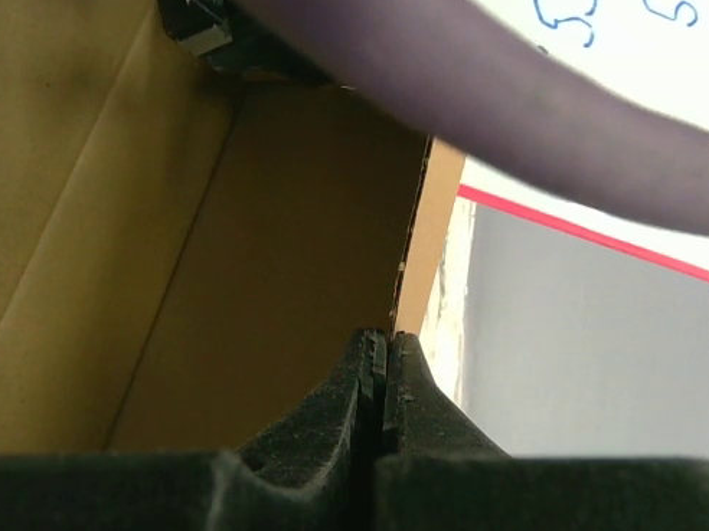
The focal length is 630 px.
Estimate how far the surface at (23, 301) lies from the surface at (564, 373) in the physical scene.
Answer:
About 533 millimetres, straight-line.
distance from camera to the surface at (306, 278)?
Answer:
190 millimetres, roughly.
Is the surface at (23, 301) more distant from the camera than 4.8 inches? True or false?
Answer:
True
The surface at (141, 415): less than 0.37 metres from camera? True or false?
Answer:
True
